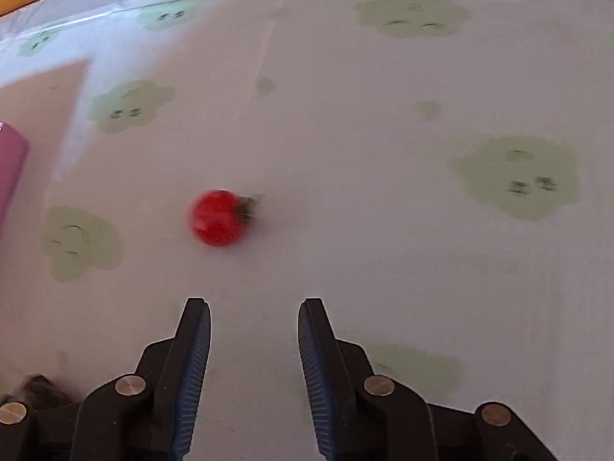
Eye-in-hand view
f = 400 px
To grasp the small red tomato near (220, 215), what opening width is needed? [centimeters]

3 cm

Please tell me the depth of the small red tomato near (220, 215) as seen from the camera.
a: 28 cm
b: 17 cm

b

